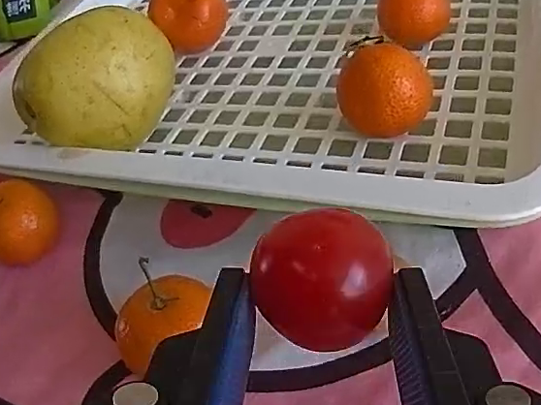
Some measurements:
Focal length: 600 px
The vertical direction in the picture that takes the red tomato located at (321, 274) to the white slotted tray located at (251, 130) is up.
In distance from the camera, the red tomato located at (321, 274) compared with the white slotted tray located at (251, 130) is closer.
